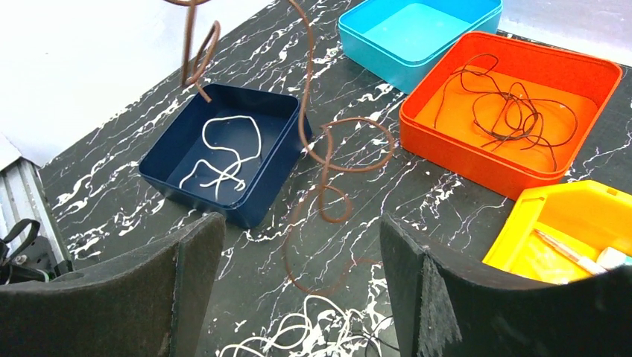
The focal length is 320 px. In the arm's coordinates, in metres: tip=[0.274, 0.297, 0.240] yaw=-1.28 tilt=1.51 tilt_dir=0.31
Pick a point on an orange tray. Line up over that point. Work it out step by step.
Orange tray: pixel (573, 78)
Spot straight below the gripper: (360, 325)
Gap right in the picture ≈ 0.295 m
Gap up in the picture ≈ 0.263 m
Picture right, in the arm's axes = (cos(yaw), sin(yaw)) = (cos(-1.28), sin(-1.28)) = (0.287, -0.958)
Picture up, in the arm's axes = (-sin(yaw), cos(yaw)) = (0.958, 0.287)
Move = gap right · picture right + gap up · picture up = 0.295 · (0.287, -0.958) + 0.263 · (0.958, 0.287) = (0.337, -0.207) m
New position = tip + move = (0.274, 0.297) + (0.337, -0.207) = (0.611, 0.090) m
Distance to move = √(0.337² + (-0.207)²) = 0.395 m
Lined up already (within 0.02 m)? 0.395 ≥ 0.02, so no
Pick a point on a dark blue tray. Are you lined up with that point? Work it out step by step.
Dark blue tray: pixel (168, 163)
Spot straight below the gripper: (360, 325)
Gap right in the picture ≈ -0.267 m
Gap up in the picture ≈ 0.239 m
Picture right, in the arm's axes = (cos(yaw), sin(yaw)) = (cos(-1.28), sin(-1.28)) = (0.287, -0.958)
Picture up, in the arm's axes = (-sin(yaw), cos(yaw)) = (0.958, 0.287)
Move = gap right · picture right + gap up · picture up = -0.267 · (0.287, -0.958) + 0.239 · (0.958, 0.287) = (0.152, 0.324) m
New position = tip + move = (0.274, 0.297) + (0.152, 0.324) = (0.426, 0.621) m
Distance to move = √(0.152² + 0.324²) = 0.358 m
Lined up (within 0.02 m)? 0.358 ≥ 0.02, so no
